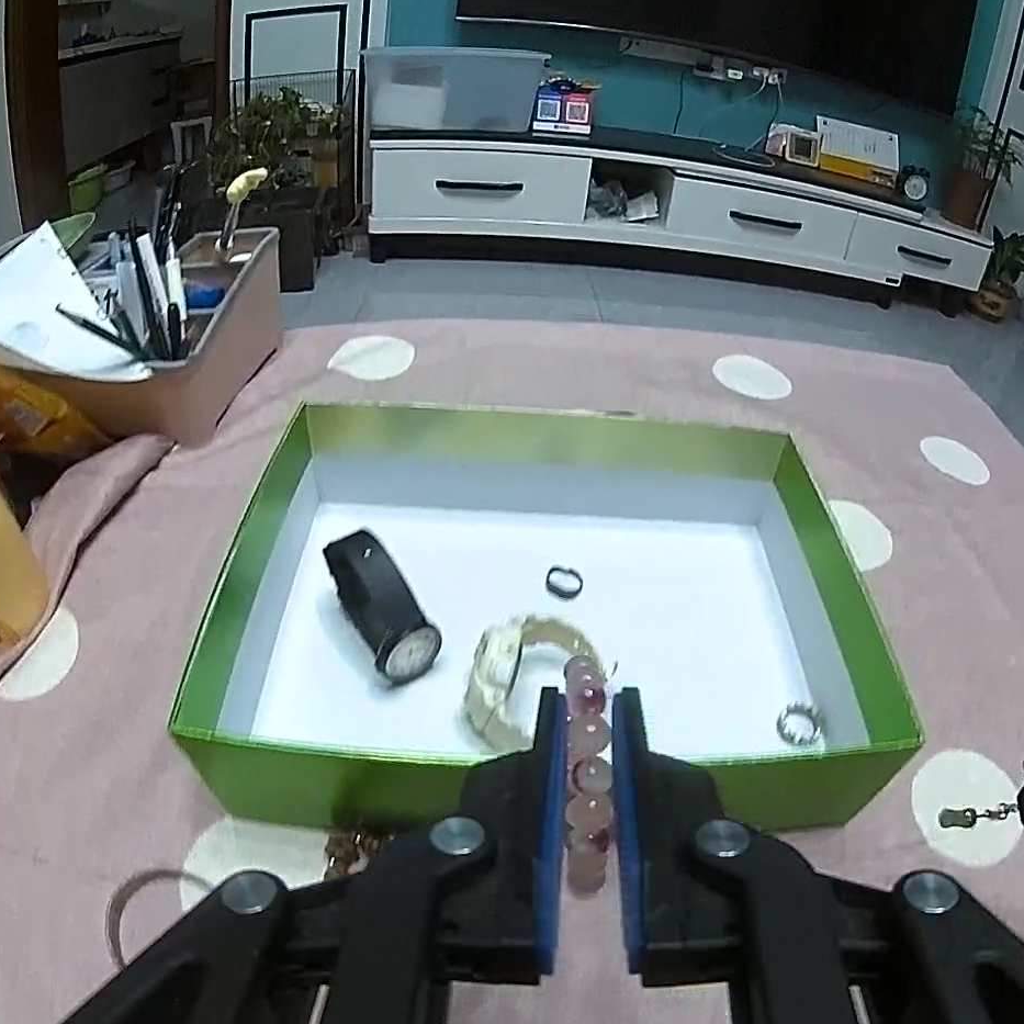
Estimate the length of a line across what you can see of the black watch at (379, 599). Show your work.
True size ≈ 7.2 cm
Edge pixels: (344, 535), (420, 675)
Apparent size = √((420 - 344)² + (675 - 535)²) = 159 px
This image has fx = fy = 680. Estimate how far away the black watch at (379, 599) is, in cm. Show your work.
Distance = focal length × true size / apparent size = 680 × 7.2 / 159 = 30.8 cm
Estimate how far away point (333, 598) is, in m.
0.334
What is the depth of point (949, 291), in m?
2.088
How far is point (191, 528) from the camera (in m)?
0.358
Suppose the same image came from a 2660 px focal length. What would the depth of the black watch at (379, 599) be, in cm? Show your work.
Distance = focal length × true size / apparent size = 2660 × 7.2 / 159 = 120.5 cm
